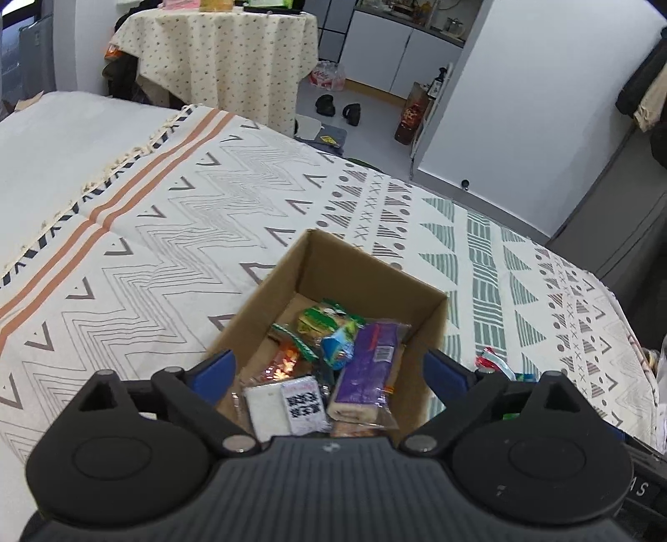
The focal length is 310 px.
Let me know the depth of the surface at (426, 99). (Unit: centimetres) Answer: 164.0 centimetres
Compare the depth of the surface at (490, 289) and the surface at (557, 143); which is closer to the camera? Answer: the surface at (490, 289)
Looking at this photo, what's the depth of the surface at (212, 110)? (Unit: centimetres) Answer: 56.6 centimetres
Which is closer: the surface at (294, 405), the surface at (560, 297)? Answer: the surface at (294, 405)
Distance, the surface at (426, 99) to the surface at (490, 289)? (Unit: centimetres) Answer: 166.7 centimetres
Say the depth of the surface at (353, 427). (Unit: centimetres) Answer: 23.7 centimetres
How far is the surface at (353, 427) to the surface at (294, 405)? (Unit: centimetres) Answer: 5.2 centimetres
